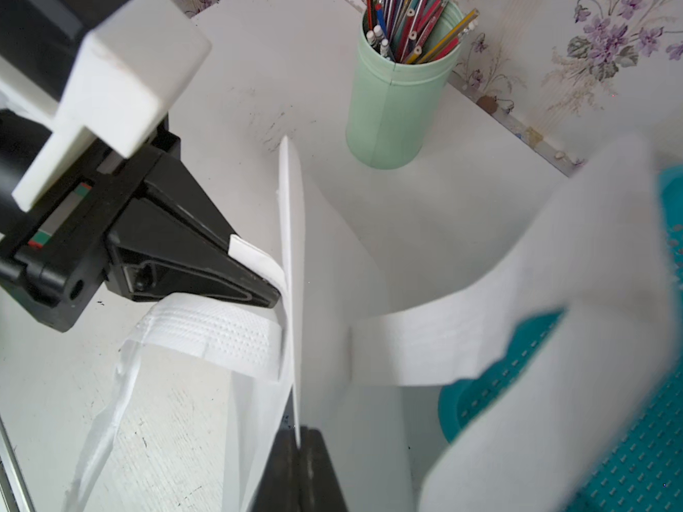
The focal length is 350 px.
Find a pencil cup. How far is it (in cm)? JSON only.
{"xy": [396, 91], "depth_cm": 34.8}
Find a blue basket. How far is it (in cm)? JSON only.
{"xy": [680, 495], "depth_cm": 31.9}
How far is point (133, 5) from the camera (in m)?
0.083
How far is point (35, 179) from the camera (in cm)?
12.3
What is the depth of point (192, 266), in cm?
14.9
